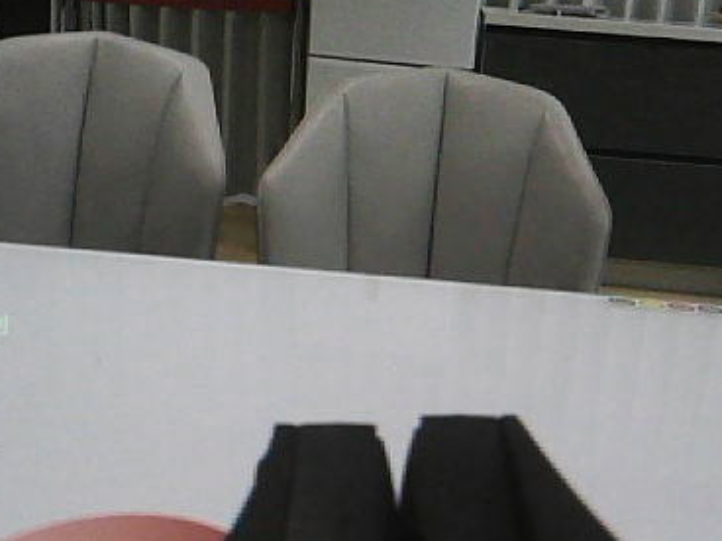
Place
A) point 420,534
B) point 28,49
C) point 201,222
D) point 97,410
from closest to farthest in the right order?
point 420,534, point 97,410, point 201,222, point 28,49

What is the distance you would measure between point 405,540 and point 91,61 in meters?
1.400

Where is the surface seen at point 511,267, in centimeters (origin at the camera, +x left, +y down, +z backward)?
(-20.2, -0.4, -129.3)

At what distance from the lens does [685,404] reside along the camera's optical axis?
0.695 m

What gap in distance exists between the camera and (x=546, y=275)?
49.27 inches

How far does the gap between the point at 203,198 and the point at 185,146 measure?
0.270 ft

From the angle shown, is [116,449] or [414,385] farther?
[414,385]

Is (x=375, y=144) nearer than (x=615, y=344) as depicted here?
No

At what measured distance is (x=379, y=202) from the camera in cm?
132.0

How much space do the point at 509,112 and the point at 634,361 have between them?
0.605 metres

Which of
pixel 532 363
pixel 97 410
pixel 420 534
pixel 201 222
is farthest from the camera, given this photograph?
pixel 201 222

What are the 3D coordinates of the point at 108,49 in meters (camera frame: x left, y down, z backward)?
(0.366, -0.321, -1.402)

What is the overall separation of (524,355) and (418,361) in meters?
0.088

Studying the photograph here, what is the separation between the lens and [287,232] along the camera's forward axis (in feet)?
4.127

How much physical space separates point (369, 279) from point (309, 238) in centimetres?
37.4

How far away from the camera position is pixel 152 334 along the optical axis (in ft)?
2.489

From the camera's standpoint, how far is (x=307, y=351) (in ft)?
2.440

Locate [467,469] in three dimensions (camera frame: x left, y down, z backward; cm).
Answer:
(-1.2, 2.2, -10.7)

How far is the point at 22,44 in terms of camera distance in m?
1.390

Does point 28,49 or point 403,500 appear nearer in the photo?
point 403,500

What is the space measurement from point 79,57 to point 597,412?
101.1 cm

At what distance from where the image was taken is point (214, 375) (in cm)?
69.1

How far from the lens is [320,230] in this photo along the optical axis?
1287mm
